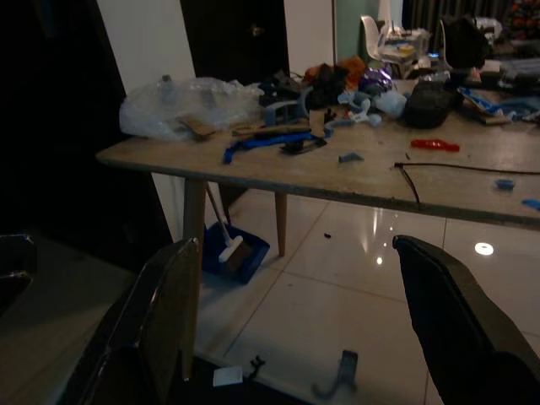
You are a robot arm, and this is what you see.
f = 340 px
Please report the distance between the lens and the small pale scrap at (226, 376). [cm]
Approx. 96.1 centimetres.

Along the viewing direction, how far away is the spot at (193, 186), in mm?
Approx. 714 millimetres.

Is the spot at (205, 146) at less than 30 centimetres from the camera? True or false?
False.

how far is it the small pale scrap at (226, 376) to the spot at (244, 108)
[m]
Approx. 0.738 metres.

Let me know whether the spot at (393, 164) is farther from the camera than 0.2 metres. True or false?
True.

